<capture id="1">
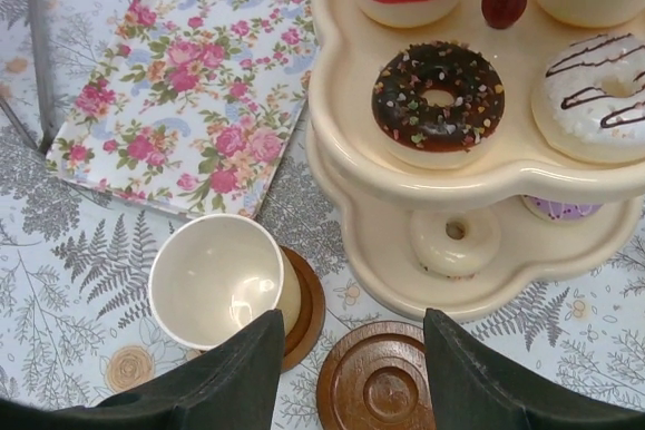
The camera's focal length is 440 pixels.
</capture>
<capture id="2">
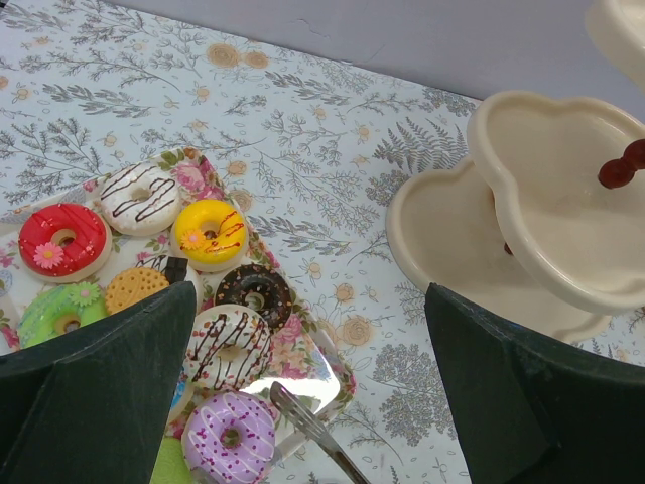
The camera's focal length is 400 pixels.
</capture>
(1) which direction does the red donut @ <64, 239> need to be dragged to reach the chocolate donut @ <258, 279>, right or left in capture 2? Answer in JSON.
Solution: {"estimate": "right"}
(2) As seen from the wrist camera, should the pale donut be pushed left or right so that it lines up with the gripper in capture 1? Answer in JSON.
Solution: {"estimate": "left"}
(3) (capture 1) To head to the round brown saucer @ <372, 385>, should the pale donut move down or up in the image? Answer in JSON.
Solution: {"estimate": "down"}
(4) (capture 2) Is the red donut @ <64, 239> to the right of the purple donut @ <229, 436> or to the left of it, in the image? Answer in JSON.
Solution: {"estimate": "left"}
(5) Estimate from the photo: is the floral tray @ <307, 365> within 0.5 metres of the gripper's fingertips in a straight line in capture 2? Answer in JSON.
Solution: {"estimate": true}
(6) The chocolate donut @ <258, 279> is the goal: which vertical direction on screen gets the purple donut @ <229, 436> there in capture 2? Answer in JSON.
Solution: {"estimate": "up"}
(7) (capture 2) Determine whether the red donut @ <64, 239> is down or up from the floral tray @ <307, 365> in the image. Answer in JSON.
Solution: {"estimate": "up"}
